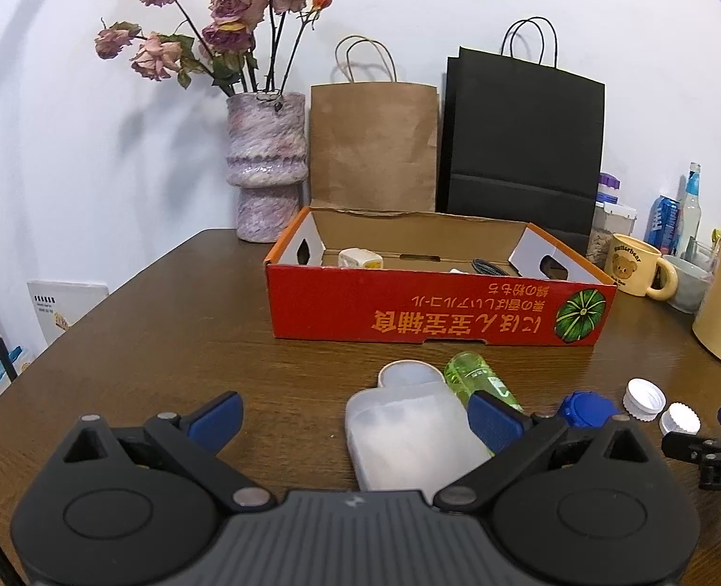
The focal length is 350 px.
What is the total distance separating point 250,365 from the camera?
269 mm

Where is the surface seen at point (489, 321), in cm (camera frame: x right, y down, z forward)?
(11.2, 2.4, 29.2)

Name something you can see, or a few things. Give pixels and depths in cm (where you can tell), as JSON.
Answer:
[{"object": "green spray bottle", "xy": [481, 382], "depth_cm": 21.4}, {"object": "dark cable", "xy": [491, 267]}, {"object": "translucent white bottle", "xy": [406, 431], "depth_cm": 16.7}, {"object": "black paper bag", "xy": [521, 148], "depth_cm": 45.7}, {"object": "red cardboard box", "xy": [434, 313], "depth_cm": 28.8}, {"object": "blue cap", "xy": [585, 408], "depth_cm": 20.3}]

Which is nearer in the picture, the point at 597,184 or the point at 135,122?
the point at 597,184

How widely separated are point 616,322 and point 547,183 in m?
0.236

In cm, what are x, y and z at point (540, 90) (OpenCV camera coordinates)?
(27.1, -30.8, 41.7)

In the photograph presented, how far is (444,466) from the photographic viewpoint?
0.149 meters

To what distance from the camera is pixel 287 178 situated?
19.91 inches

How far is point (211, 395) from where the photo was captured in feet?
0.763

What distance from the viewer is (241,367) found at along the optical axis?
0.265 metres

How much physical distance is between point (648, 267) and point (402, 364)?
0.469 m

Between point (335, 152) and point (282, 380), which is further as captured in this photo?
point (335, 152)

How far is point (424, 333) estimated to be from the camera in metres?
0.298

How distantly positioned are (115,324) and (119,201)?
50.3cm

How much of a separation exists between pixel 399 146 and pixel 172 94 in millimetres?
465

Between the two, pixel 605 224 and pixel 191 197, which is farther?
pixel 191 197

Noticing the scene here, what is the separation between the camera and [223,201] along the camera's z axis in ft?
2.094

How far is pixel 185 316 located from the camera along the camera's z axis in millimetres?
333
